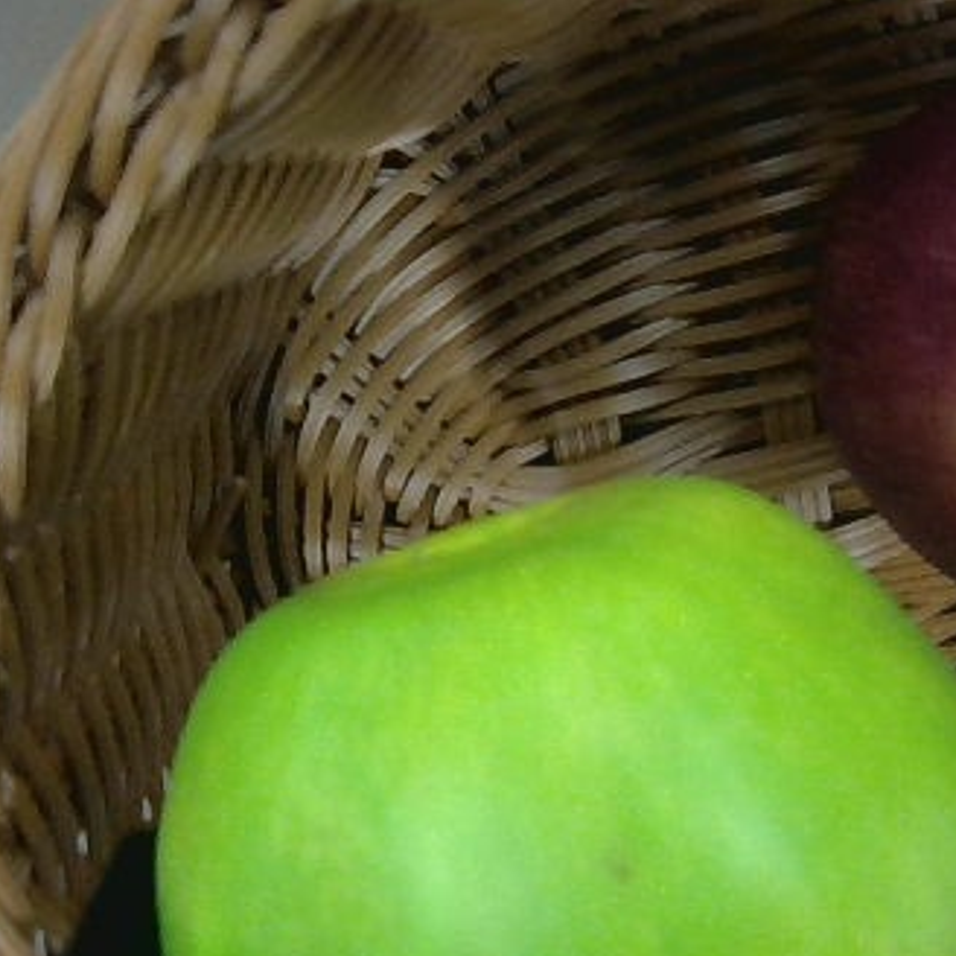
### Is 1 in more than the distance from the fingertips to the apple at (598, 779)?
No

